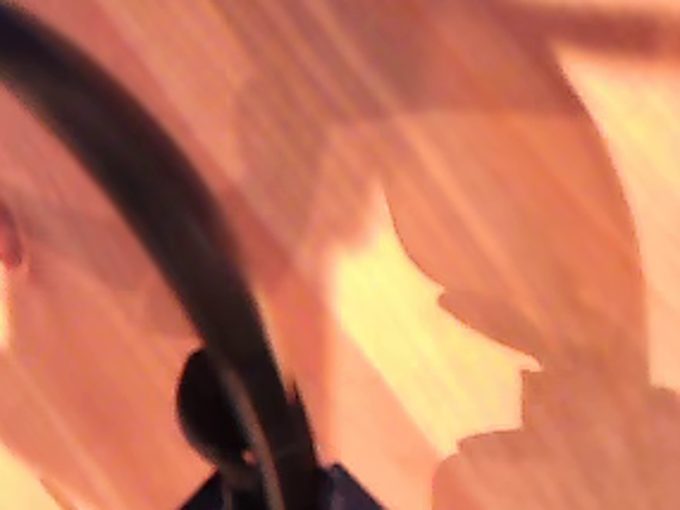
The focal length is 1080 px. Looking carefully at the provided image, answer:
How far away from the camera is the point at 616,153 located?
0.158m

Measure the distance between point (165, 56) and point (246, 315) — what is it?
0.333 ft

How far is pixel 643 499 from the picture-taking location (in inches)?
6.86

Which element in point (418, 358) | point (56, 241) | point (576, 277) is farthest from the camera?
point (56, 241)

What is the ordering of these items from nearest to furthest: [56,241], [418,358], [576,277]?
[576,277], [418,358], [56,241]

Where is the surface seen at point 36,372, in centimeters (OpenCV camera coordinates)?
(-7.2, 2.8, 25.1)

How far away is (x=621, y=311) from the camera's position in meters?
0.165

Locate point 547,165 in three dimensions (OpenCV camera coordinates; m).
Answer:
(0.031, -0.013, 0.164)

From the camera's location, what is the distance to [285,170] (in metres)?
0.191

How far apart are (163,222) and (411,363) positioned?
0.310 ft

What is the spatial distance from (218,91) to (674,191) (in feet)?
0.264

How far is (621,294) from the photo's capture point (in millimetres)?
164

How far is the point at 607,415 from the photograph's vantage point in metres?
0.173

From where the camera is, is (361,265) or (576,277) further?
(361,265)

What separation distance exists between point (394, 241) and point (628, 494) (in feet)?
0.179

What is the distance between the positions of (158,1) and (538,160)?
0.076 meters

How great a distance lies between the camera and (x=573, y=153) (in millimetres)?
161

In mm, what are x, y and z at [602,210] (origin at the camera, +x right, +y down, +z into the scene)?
(38, -6, 162)

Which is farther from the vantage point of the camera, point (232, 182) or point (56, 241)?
point (56, 241)

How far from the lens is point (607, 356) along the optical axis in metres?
0.169

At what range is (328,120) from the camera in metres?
0.182

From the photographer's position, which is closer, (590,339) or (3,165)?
(590,339)

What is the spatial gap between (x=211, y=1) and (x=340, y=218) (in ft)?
0.144
